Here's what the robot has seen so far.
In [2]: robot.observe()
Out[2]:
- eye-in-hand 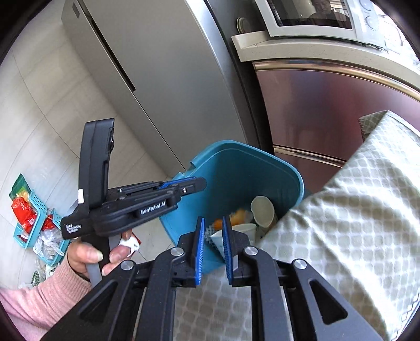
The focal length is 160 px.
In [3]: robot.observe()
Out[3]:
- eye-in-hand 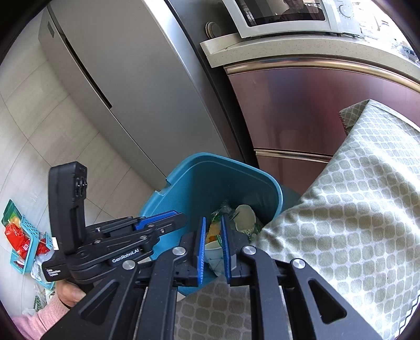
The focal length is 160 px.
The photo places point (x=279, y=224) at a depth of 11 centimetres.
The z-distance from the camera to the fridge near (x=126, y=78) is 40 centimetres.
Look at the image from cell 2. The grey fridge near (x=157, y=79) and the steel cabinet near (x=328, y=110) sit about 56 centimetres from each other.
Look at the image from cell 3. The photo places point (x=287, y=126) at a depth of 43 centimetres.
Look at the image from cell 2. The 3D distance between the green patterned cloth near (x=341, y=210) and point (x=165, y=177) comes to 143 centimetres.
